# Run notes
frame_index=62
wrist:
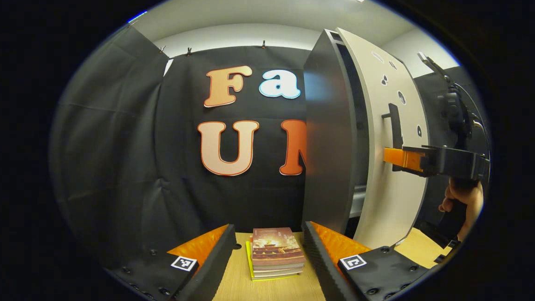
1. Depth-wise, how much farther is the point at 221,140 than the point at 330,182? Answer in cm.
The point at 221,140 is 34.4 cm farther back.
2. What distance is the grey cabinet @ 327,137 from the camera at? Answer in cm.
45.2 cm or so.
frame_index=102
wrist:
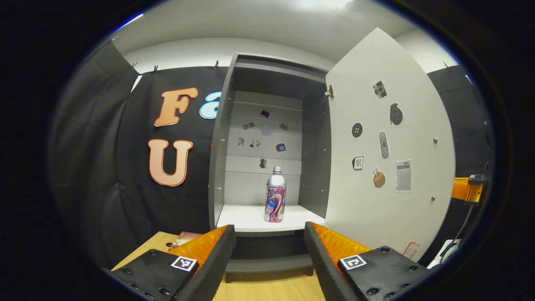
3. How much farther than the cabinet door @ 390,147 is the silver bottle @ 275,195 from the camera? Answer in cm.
20.0 cm farther.
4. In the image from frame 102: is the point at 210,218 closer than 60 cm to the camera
Yes
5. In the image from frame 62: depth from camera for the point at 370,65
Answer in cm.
Its depth is about 27.0 cm.
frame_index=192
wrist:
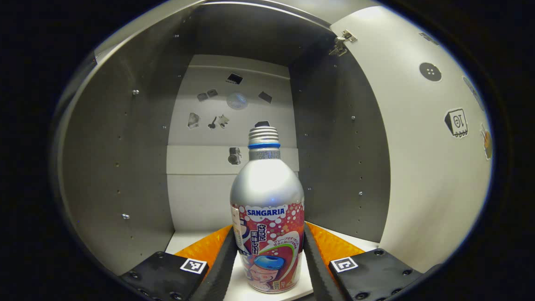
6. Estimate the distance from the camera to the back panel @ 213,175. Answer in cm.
The back panel @ 213,175 sits about 34.0 cm away.
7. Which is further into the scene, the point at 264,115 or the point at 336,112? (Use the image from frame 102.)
Farther: the point at 264,115
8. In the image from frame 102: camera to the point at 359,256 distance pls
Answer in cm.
Somewhere near 5.9 cm.
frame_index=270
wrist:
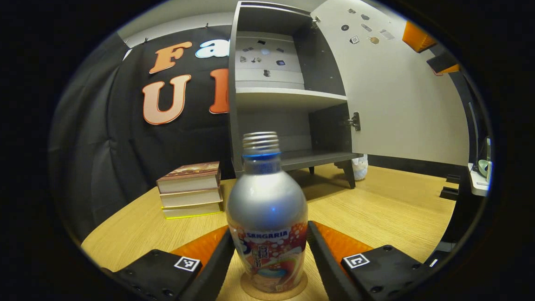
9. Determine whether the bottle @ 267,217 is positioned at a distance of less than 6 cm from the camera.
No
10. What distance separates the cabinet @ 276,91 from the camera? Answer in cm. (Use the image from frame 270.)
Around 34.8 cm.
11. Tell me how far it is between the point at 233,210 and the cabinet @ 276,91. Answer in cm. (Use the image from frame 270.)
Looks like 33.8 cm.
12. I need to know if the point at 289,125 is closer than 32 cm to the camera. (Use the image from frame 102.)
No
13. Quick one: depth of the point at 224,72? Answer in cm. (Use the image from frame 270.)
Looks like 76.6 cm.
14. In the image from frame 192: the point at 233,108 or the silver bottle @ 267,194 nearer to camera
The silver bottle @ 267,194, by the look of it.
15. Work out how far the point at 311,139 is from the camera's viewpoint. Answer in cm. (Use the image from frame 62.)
60.6 cm.
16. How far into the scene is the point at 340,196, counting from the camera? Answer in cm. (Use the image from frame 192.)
Approximately 27.0 cm.
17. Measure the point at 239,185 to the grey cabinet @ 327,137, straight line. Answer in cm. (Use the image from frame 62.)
51.7 cm
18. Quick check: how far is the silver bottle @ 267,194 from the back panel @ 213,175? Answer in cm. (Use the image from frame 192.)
Estimated: 27.9 cm.
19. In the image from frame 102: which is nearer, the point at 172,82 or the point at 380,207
That would be the point at 380,207.
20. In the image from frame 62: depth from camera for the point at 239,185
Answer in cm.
The camera is 74.7 cm from the point at 239,185.
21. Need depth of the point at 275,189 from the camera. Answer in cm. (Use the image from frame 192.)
Roughly 9.8 cm.
